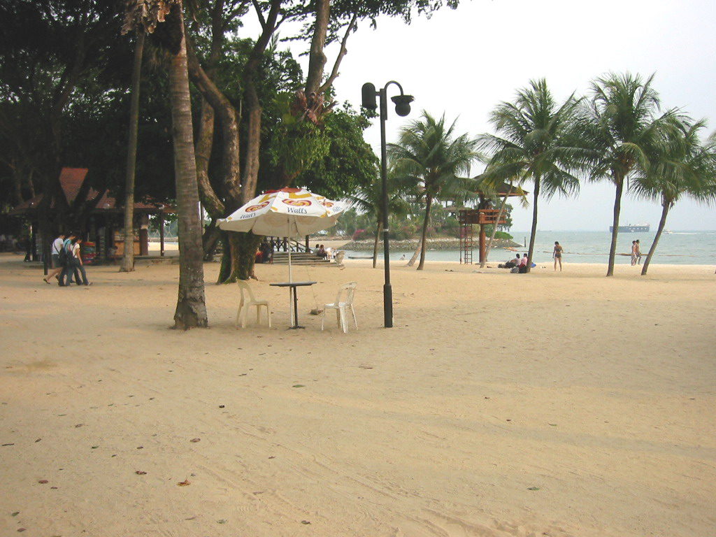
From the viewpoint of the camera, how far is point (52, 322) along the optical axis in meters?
11.1

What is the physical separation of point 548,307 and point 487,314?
1891 mm

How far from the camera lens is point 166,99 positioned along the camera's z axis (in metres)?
23.0

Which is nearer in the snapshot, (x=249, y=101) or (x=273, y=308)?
(x=273, y=308)

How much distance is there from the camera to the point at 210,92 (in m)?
17.7

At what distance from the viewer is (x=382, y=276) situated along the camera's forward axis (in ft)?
72.8

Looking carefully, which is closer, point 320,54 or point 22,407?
point 22,407

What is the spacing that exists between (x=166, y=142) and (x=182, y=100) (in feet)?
45.9

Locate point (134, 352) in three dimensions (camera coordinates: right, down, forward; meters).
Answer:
(-3.04, 1.15, 8.48)

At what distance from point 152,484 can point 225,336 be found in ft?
19.4

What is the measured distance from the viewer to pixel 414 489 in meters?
3.84

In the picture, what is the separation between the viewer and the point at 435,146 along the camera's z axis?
31.6 meters

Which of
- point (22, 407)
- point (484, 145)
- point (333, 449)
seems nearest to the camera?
point (333, 449)

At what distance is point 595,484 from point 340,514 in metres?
1.63

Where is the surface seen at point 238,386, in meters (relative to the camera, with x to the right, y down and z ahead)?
(-1.27, 1.25, 6.63)

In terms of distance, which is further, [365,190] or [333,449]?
[365,190]

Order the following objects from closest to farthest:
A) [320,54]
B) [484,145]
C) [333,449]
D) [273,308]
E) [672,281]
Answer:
[333,449] → [273,308] → [320,54] → [672,281] → [484,145]

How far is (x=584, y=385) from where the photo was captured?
654 cm

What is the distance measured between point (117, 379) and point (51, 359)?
163cm

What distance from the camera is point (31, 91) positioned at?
25.0 metres

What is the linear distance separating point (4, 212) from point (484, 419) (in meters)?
49.7

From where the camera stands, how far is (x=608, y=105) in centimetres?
2461

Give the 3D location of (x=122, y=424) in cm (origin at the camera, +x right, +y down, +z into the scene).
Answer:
(-200, 132, 529)
